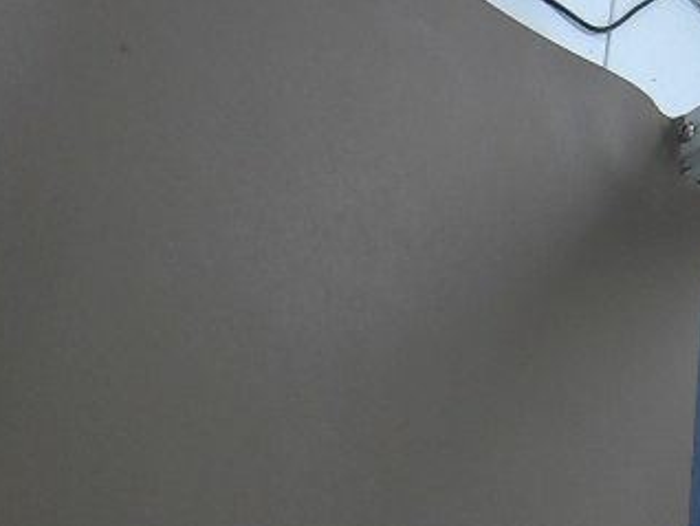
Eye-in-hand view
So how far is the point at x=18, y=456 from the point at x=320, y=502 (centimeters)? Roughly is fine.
Straight line: 10cm.
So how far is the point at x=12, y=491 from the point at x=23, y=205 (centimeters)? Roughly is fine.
Straight line: 9cm.
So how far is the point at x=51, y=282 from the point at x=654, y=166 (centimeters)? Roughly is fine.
Straight line: 29cm.
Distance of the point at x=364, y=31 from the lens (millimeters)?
Looks like 413mm.
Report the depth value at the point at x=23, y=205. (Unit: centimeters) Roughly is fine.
It's roughly 31cm from the lens.
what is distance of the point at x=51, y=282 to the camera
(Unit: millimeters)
Approximately 307mm.
